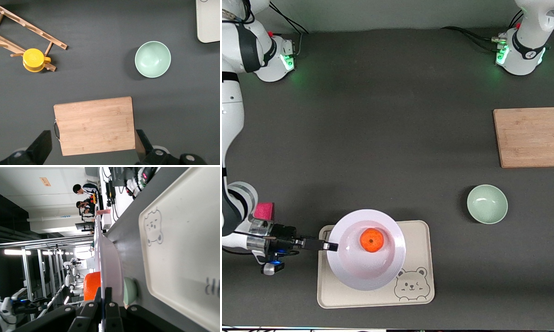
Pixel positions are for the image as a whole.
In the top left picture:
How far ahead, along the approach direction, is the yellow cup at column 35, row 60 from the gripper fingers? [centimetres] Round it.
33cm.
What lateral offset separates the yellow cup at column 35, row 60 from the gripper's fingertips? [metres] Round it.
Close to 0.22m left.
